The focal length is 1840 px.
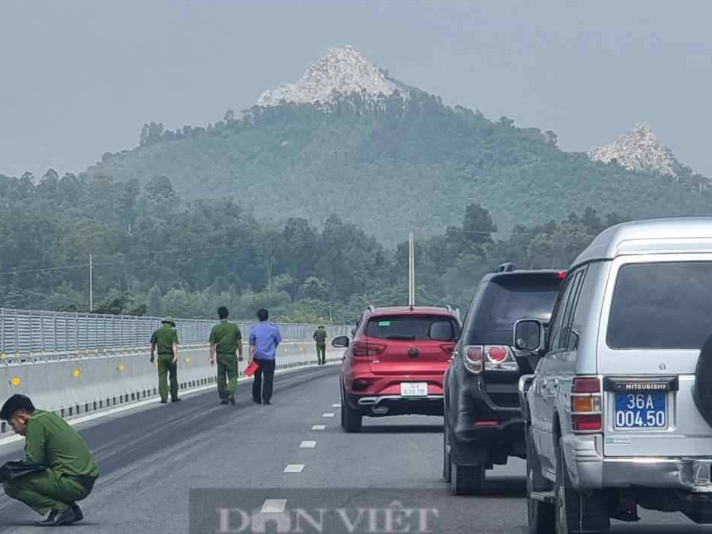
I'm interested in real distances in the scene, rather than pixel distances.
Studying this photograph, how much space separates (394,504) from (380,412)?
10092mm

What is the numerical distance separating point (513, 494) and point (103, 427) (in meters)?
12.4

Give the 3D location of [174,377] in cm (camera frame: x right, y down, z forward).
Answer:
(-364, 221, 3678)

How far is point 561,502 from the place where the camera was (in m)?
11.5

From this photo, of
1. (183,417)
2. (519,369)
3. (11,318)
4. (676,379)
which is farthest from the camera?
(11,318)

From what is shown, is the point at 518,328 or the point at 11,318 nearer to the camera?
the point at 518,328

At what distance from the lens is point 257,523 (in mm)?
13759

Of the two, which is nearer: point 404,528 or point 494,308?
point 404,528

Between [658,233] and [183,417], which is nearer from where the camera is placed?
[658,233]

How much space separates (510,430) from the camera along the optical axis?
634 inches

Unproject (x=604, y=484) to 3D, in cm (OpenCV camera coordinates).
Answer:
(144, 126, 1082)

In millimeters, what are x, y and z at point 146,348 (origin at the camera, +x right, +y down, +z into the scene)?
(-6797, 2646, 59537)

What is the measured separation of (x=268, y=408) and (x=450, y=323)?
1276cm

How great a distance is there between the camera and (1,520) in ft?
45.9

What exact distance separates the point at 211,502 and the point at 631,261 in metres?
5.42

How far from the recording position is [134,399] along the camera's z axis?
128 ft

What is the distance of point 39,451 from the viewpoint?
13.5 metres

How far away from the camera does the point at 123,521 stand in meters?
13.9

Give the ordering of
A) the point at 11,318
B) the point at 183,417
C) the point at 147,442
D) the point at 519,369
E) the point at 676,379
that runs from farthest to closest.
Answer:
the point at 11,318
the point at 183,417
the point at 147,442
the point at 519,369
the point at 676,379

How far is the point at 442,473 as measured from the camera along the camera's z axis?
729 inches

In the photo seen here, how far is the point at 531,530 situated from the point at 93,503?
160 inches

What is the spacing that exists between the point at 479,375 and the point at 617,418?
5604 millimetres

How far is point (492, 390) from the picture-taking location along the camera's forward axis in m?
16.4
